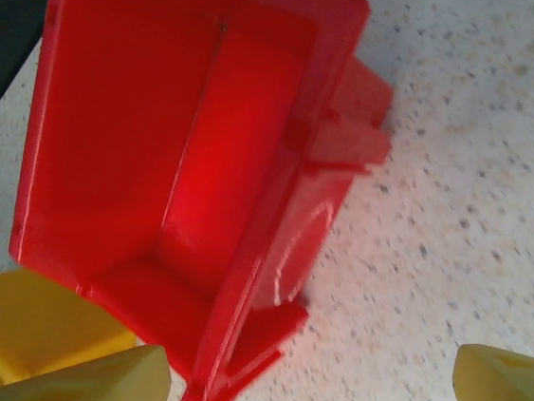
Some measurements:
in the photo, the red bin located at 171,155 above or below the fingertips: Above.
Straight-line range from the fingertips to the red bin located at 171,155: 15cm.
